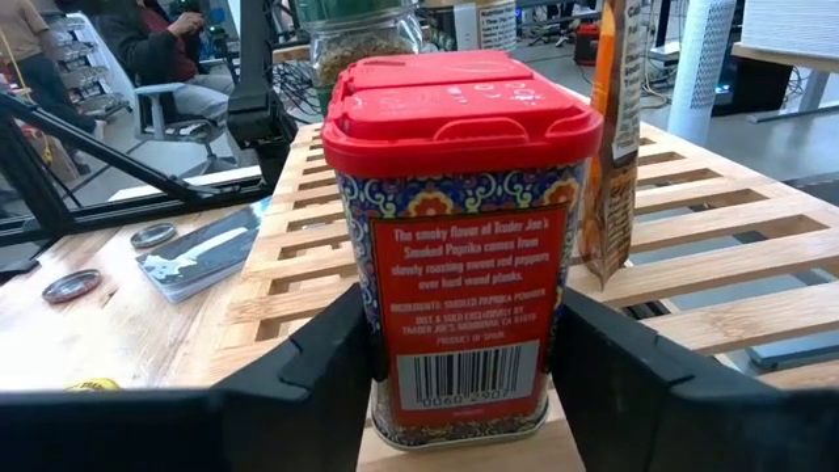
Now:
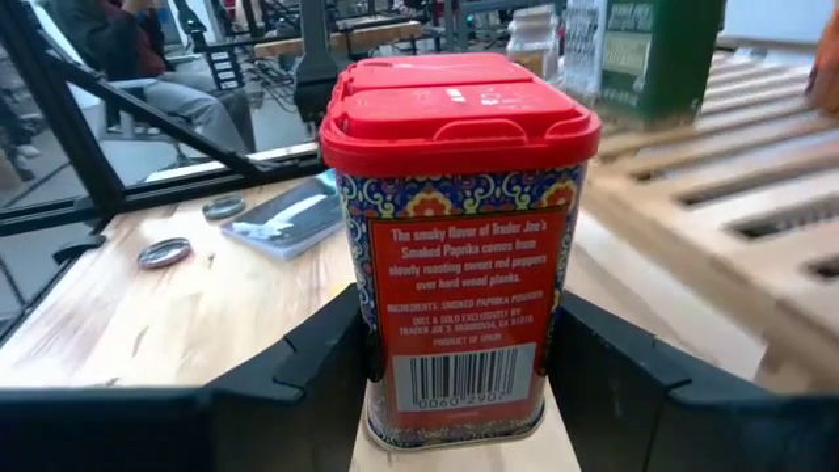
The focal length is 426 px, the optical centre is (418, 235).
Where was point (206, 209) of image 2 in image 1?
[135, 237]
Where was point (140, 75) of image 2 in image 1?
[171, 79]
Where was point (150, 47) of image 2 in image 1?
[184, 53]
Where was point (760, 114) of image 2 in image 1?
hidden
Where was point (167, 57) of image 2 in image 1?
[201, 60]
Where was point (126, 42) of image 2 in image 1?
[159, 48]
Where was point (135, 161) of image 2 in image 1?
[166, 162]
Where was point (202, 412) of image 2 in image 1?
on the gripper
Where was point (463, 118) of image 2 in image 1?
moved
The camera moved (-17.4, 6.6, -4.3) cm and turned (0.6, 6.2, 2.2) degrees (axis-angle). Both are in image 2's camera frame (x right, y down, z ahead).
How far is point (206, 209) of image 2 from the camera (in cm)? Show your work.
Same point in image 1: (135, 237)
Lens distortion: small
Corrected for the turn = (135, 237) rotated by (-0.6, -6.2, -2.2) degrees = (63, 255)
Parallax in x = 63 - 206 = -143 px
Pixels from centre = 63 - 418 = -355 px
Depth = (focal length × move right - pixels from centre × move ahead) / parallax = (426 × (-17.4) - (-355) × (-4.3)) / (-143) = (-7412.4 - 1526.5) / (-143) = -8938.9 / (-143) = 62.5 cm
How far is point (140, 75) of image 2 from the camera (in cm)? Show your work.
Same point in image 1: (171, 79)
Lens distortion: small
Corrected for the turn = (171, 79) rotated by (-0.6, -6.2, -2.2) degrees = (100, 84)
Parallax in x = 100 - 140 = -40 px
Pixels from centre = 100 - 418 = -318 px
Depth = (focal length × move right - pixels from centre × move ahead) / parallax = (426 × (-17.4) - (-318) × (-4.3)) / (-40) = (-7412.4 - 1367.4) / (-40) = -8779.8 / (-40) = 219.5 cm
